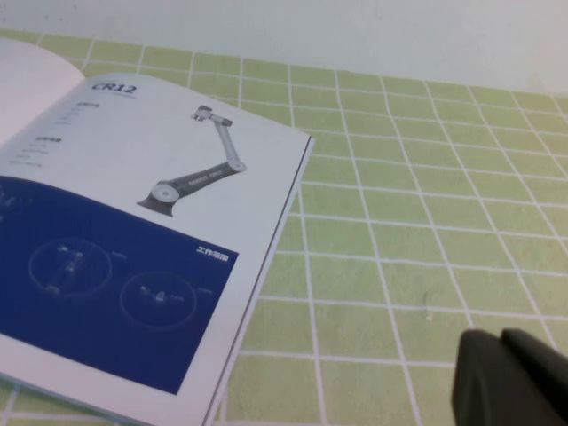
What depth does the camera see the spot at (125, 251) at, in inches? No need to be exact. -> 12
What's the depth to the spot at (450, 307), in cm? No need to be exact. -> 34
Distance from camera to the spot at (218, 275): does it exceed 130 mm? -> Yes.
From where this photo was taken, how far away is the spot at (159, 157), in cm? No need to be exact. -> 38
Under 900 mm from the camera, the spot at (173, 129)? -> Yes.
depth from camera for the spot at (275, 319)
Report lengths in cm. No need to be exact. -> 31
